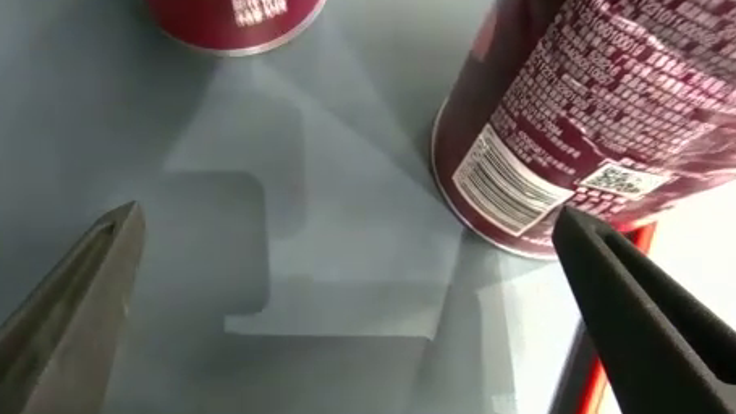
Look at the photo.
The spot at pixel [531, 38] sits eleven centimetres from the camera.
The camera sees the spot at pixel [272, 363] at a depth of fifteen centimetres.
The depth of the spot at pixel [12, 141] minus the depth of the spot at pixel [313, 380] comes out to two centimetres.
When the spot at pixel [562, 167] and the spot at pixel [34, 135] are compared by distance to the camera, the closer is the spot at pixel [562, 167].
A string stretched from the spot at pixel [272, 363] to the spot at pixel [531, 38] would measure ten centimetres.
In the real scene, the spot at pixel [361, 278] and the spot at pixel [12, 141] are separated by thirteen centimetres, point to point.
